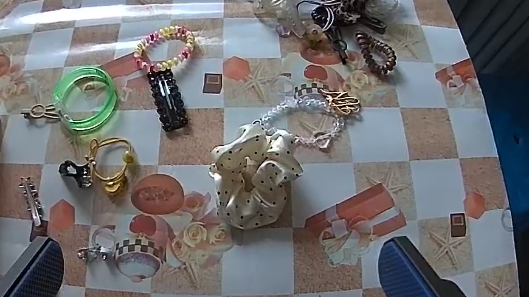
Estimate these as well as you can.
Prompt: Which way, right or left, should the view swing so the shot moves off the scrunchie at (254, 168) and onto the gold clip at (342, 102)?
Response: right

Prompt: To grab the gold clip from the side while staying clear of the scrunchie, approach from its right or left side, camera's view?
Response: right

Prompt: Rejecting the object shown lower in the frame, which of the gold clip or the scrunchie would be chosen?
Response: the gold clip

